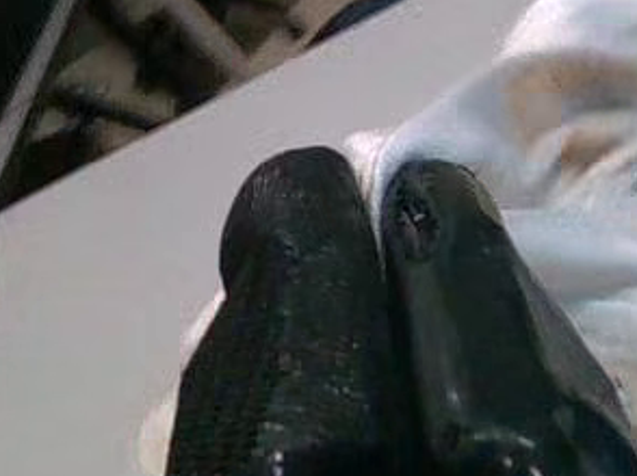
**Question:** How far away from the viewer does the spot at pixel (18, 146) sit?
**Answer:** 29.3 in

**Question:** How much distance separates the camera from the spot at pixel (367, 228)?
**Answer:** 3.1 in

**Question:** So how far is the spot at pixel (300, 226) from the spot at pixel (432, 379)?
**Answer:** 0.7 in

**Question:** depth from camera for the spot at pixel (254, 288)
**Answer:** 2.8 in

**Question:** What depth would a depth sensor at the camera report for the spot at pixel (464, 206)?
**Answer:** 3.1 in

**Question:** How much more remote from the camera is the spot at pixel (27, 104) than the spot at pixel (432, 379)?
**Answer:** 28.1 in

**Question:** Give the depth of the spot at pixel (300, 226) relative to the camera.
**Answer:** 3.0 in

